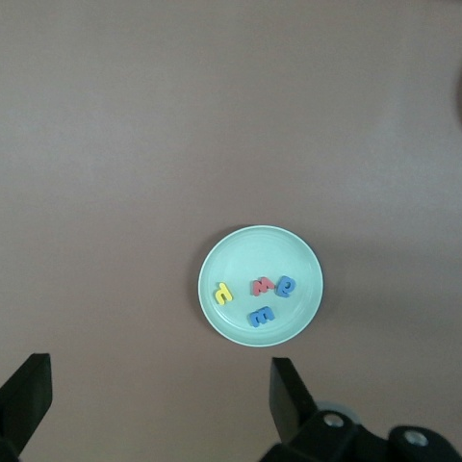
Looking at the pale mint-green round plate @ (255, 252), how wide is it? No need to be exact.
Approximately 8 inches.

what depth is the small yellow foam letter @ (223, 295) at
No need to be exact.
About 24 inches from the camera.

